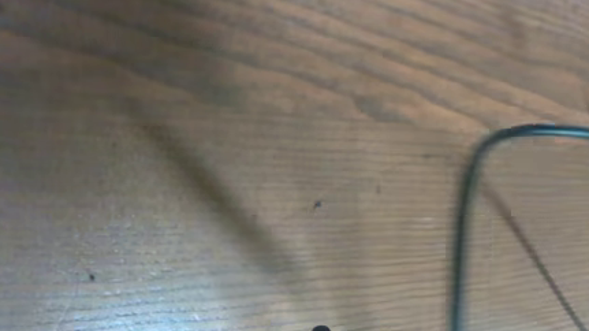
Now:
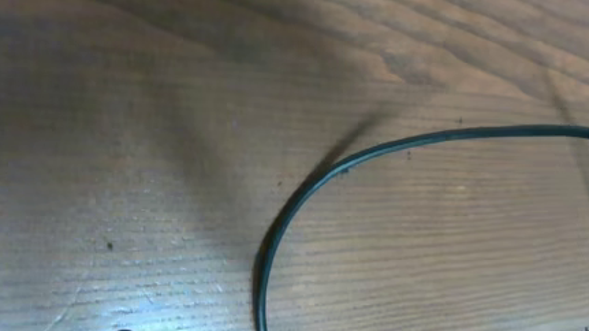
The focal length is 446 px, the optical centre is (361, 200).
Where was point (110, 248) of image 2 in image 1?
[91, 279]
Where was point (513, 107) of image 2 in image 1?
[477, 142]
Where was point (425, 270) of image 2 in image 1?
[395, 296]
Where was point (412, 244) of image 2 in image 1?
[382, 272]
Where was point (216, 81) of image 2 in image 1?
[195, 123]
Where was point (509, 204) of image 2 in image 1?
[475, 233]
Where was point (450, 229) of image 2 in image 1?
[418, 257]
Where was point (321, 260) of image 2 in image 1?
[294, 288]
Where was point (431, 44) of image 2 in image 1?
[397, 86]
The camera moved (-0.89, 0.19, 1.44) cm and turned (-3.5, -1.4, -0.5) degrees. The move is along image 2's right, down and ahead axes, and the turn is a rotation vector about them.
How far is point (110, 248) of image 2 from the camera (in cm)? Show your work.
In image 1: (91, 279)
Lens distortion: small
Corrected for the turn = (91, 279) rotated by (3.5, 1.4, 0.5) degrees = (107, 248)
Disparity in x = 107 - 110 = -3 px, too small to triangulate
Depth by eye: about 16.1 cm
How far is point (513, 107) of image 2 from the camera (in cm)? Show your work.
In image 1: (477, 142)
Lens distortion: small
Corrected for the turn = (477, 142) rotated by (3.5, 1.4, 0.5) degrees = (491, 115)
Disparity in x = 491 - 513 = -22 px
Pixels from centre = 491 - 361 = 130 px
Depth = (focal length * move right - pixels from centre * move ahead) / disparity = (446 * (-0.89) - 130 * 1.44) / (-22) = (-396.94 - 187.2) / (-22) = -584.14 / (-22) = 26.6 cm
